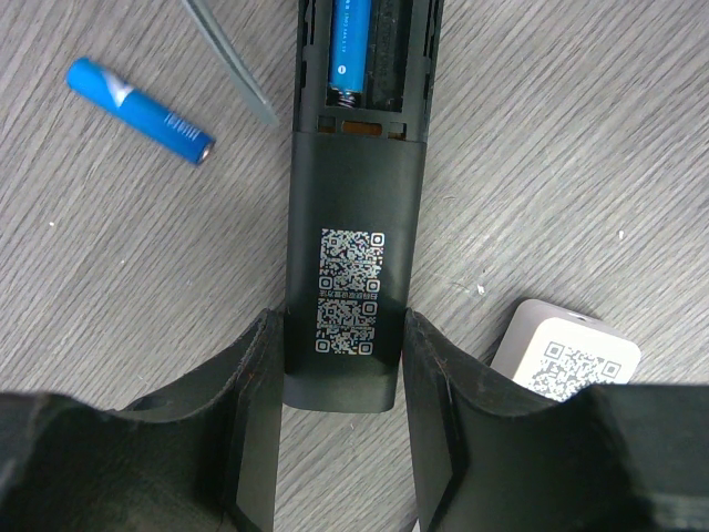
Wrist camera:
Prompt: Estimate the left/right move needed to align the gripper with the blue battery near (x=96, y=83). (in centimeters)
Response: left: 7.3

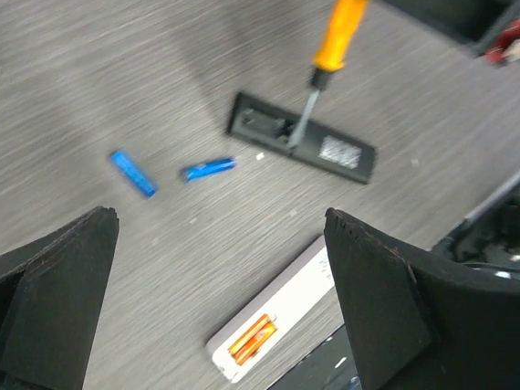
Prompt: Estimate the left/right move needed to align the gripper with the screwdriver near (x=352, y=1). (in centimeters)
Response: right: 7.1

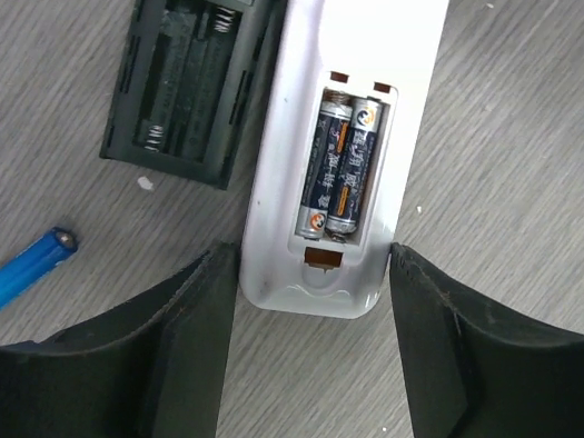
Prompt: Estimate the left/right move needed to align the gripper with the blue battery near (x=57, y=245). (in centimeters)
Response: left: 7.9

